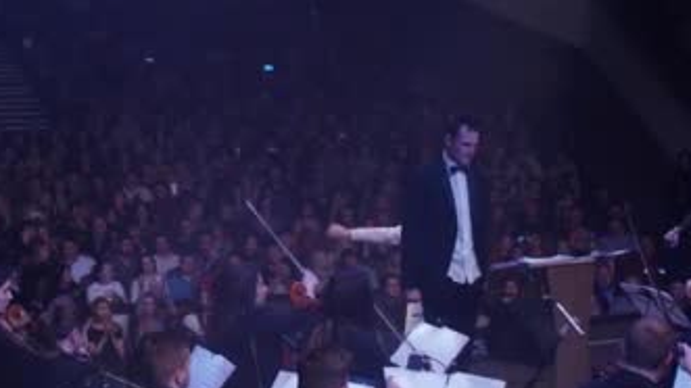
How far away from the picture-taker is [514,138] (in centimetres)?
1747

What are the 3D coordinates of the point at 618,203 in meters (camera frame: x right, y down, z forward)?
(2.75, 0.09, 16.07)

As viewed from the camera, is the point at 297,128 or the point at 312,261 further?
the point at 297,128

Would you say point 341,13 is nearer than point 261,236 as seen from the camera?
No

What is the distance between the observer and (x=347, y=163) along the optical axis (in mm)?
16307

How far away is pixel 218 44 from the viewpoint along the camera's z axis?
23.5 meters

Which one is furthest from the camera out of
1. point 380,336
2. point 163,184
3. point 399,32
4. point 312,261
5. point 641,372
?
point 399,32

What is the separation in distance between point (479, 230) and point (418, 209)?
33 cm

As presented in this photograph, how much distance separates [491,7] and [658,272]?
26.5 feet

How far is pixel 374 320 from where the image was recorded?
813cm

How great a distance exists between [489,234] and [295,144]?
923 cm

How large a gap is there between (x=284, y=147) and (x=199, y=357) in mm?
10819

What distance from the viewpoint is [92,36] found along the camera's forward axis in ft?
74.2

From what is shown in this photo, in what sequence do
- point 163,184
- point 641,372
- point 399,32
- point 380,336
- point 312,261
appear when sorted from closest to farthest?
point 641,372 → point 380,336 → point 312,261 → point 163,184 → point 399,32

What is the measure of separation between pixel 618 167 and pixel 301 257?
6.65 meters

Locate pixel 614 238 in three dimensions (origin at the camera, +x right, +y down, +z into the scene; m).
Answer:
(2.29, 0.38, 13.58)

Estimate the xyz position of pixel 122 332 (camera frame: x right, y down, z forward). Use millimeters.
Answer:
(-1460, 908, 10266)

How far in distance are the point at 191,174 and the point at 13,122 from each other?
20.2ft

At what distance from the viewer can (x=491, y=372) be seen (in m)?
10.2

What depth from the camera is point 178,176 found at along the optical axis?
15.8 m

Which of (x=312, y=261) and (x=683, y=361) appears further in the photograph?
(x=312, y=261)

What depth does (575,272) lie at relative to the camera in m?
8.34

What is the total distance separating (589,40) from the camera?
18.2 metres
